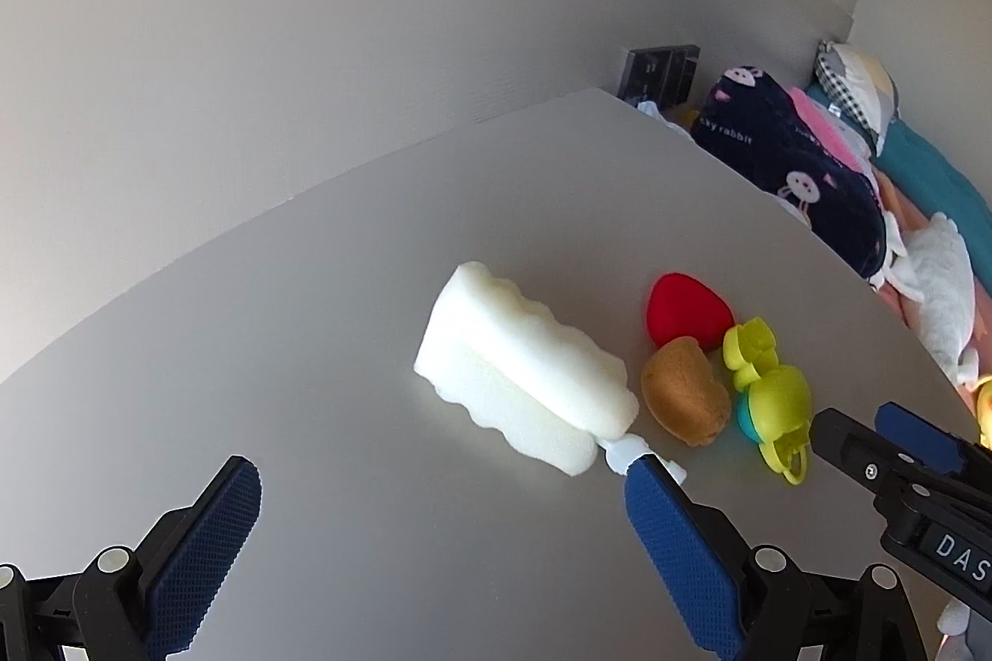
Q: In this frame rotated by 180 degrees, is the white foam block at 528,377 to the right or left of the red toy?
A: Right
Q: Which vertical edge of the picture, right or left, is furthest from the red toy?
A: Left
